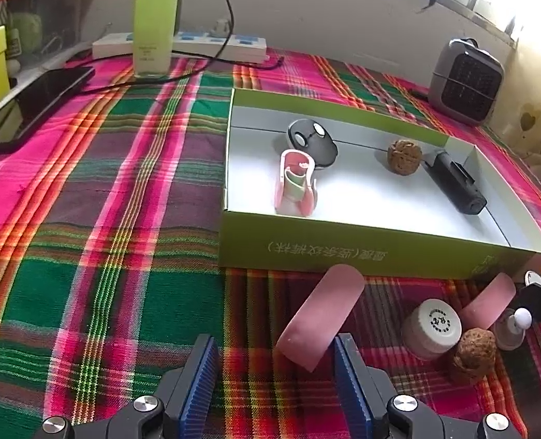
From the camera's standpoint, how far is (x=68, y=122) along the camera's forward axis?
228 millimetres

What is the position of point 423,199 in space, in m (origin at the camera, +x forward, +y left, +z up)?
(0.232, -0.120, 0.019)

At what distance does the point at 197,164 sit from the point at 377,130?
6.10 inches

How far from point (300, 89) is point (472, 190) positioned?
0.21 metres

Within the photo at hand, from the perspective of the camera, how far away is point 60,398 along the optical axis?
0.09 metres

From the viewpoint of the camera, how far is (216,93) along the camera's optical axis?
303 mm

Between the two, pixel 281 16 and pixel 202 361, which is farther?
pixel 281 16

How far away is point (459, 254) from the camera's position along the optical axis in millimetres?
153

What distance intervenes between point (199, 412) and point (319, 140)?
0.19m

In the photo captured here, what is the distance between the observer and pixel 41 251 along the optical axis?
137mm

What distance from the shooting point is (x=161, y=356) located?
4.54 inches

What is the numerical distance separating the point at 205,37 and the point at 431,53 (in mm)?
493

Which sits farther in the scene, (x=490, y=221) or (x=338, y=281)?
(x=490, y=221)

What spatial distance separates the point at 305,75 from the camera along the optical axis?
0.41m

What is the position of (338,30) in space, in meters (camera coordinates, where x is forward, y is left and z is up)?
(0.555, -0.134, 0.388)

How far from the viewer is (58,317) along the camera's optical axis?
11.6 centimetres

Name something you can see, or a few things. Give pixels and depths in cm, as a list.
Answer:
- white jar (432,327): 12.6 cm
- black phone (30,108): 22.8 cm
- green bottle (154,13): 27.3 cm
- power strip (248,51): 39.9 cm
- pink bar (321,316): 11.7 cm

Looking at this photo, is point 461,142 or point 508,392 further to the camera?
point 461,142
